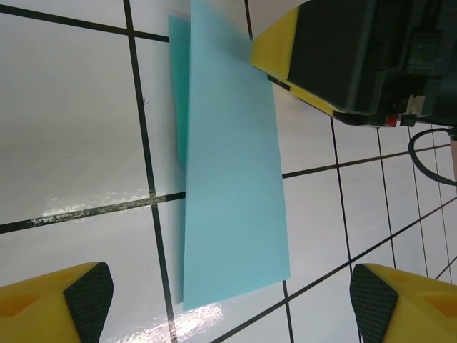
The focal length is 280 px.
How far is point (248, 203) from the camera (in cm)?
21.1
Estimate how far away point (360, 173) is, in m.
0.316
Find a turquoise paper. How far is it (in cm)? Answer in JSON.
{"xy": [235, 242], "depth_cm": 20.1}
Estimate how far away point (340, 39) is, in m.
0.130
